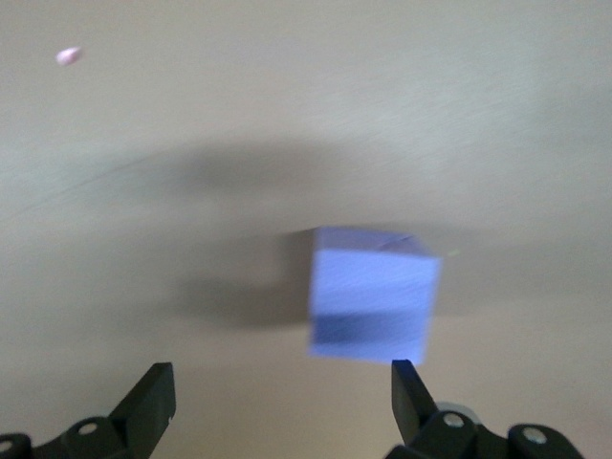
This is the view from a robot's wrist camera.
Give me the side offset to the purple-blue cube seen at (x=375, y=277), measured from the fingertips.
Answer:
0.044 metres to the right
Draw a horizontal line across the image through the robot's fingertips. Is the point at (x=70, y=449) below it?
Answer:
yes
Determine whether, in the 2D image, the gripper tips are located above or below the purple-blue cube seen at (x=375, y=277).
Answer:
below
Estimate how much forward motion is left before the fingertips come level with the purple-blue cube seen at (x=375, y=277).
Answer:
0.025 metres
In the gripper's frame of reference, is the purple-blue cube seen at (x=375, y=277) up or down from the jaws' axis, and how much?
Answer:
0.034 metres up
